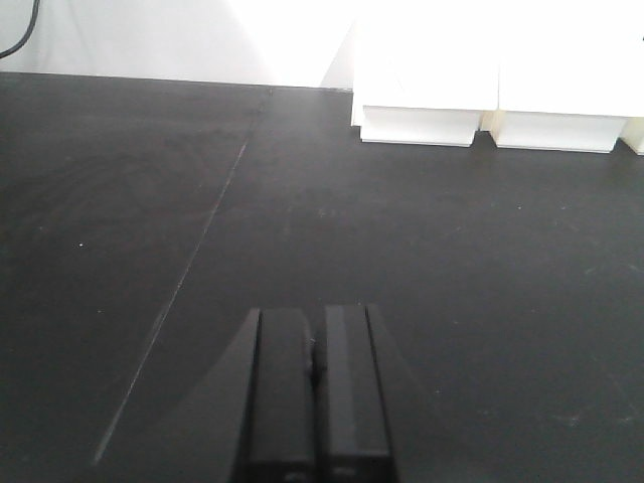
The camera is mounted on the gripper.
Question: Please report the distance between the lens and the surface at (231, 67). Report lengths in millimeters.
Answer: 771

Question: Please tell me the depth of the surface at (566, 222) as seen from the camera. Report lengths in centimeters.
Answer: 45.1

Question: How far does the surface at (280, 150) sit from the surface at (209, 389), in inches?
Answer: 19.4

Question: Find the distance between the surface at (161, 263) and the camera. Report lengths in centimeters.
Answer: 38.6

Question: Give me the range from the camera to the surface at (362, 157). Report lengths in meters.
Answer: 0.554

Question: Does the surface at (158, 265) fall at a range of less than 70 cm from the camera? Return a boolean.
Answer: True

